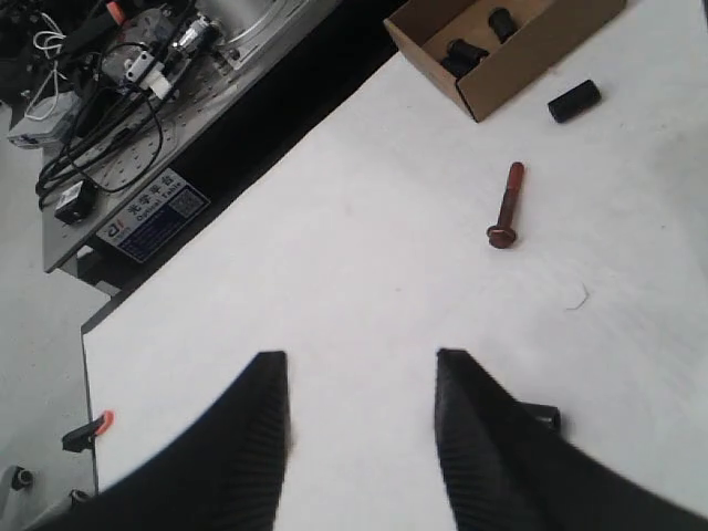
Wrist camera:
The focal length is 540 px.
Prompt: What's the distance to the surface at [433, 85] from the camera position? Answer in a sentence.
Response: The image puts the surface at [433, 85] at a depth of 52.5cm.

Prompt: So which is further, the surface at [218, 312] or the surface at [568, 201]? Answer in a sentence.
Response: Checking the surface at [218, 312] against the surface at [568, 201], the farther from the camera turns out to be the surface at [218, 312].

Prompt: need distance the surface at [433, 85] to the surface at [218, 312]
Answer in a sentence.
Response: The distance of the surface at [433, 85] from the surface at [218, 312] is about 29.9cm.

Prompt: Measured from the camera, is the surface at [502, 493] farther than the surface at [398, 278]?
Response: no

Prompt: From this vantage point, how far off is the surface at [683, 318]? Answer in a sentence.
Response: From the lens, the surface at [683, 318] is about 30.0cm away.

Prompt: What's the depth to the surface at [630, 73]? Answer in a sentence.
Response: Measured from the camera, the surface at [630, 73] is 40.8cm away.

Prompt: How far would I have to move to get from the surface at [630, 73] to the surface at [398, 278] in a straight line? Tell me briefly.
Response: Straight-line distance, the surface at [630, 73] to the surface at [398, 278]: 22.8cm.

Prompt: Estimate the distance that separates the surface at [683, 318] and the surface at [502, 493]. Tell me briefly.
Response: Straight-line distance, the surface at [683, 318] to the surface at [502, 493]: 27.7cm.

